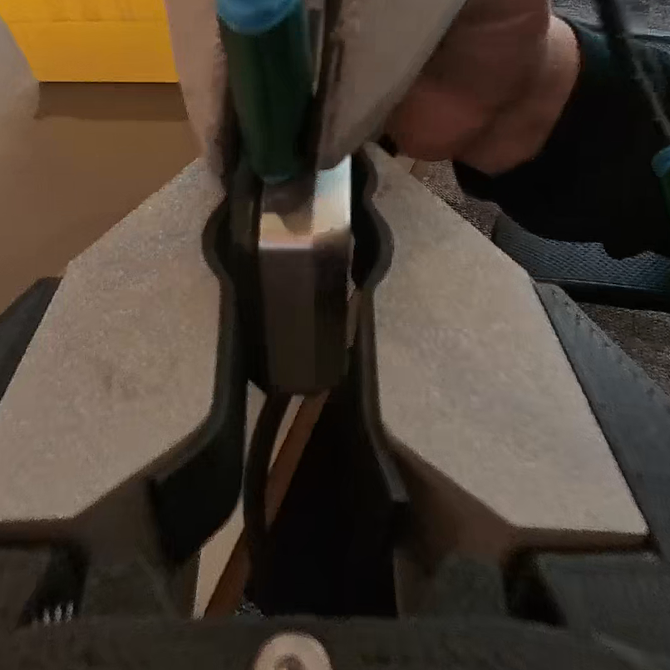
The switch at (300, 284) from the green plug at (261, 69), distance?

~3.2 cm

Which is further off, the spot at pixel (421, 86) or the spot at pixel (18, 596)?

I think the spot at pixel (421, 86).

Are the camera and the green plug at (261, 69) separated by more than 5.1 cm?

yes

